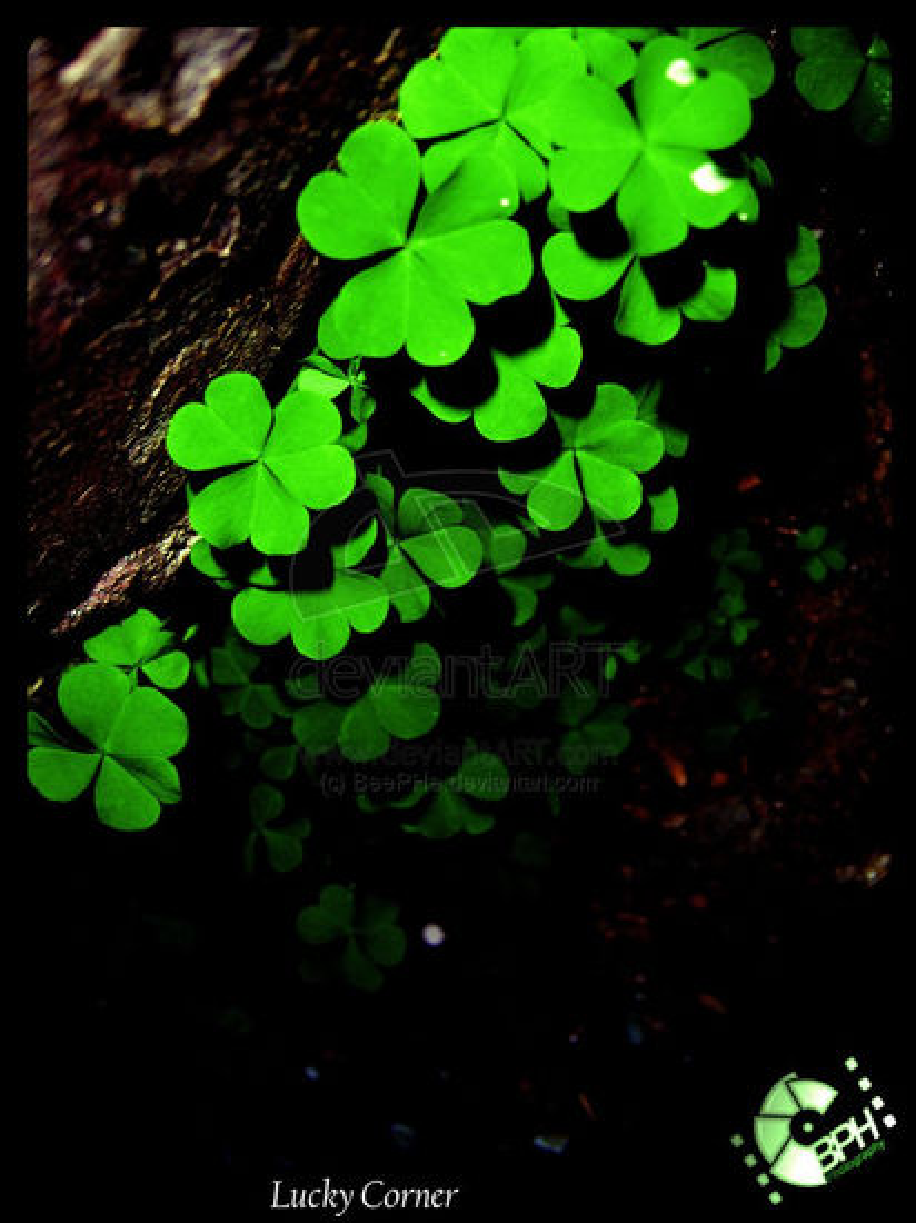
How wide is the shamrock seen at column 421, row 247 from the gripper's point of view?
A grasp on the shamrock seen at column 421, row 247 requires a jaw opening of about 0.026 metres.
Distance of the shamrock seen at column 421, row 247 from the lens?
The distance from the camera to the shamrock seen at column 421, row 247 is 0.082 metres.
